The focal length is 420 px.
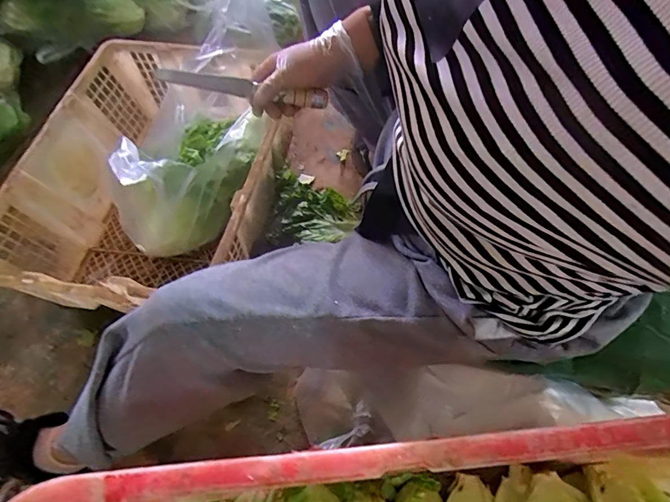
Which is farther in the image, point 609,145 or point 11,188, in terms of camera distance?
point 11,188

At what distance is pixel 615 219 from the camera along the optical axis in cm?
16.2

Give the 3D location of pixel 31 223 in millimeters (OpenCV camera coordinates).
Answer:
(-450, -41, 669)

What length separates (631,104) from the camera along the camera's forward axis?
13.5 cm

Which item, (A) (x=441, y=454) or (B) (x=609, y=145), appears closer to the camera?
(B) (x=609, y=145)

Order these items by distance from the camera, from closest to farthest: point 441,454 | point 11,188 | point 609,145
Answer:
point 609,145 → point 441,454 → point 11,188

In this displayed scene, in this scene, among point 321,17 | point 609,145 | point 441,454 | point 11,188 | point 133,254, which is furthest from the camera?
point 133,254

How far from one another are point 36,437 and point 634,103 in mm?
732

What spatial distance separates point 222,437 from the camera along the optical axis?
68.3 cm

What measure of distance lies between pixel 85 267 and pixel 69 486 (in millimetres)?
472

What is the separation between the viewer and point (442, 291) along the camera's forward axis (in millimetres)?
396

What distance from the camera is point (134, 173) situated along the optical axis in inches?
19.09

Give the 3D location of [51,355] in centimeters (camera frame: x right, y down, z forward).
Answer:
(-51.4, 19.1, 81.5)

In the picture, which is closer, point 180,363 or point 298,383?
point 180,363

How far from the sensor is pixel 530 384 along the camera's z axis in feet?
1.600

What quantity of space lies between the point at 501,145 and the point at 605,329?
0.295 m

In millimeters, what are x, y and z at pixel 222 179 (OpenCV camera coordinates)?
(-165, -106, 638)

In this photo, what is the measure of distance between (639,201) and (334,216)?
69.9 cm

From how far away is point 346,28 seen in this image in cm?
46.7

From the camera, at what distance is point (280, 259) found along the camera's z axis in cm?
44.3

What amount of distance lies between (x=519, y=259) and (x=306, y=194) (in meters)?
0.624

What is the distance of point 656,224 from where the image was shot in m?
0.149

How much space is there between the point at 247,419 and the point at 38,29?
100.9cm
